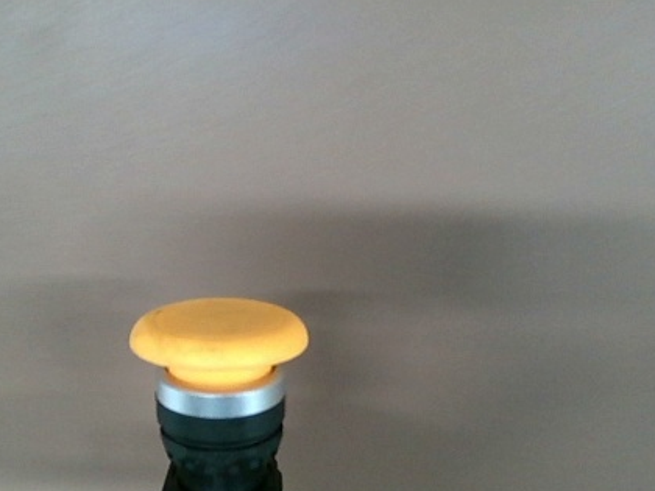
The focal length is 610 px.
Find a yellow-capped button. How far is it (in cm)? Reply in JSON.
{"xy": [217, 342], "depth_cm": 13.0}
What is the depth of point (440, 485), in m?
0.227
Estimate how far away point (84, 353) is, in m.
0.215
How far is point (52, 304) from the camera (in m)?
0.210
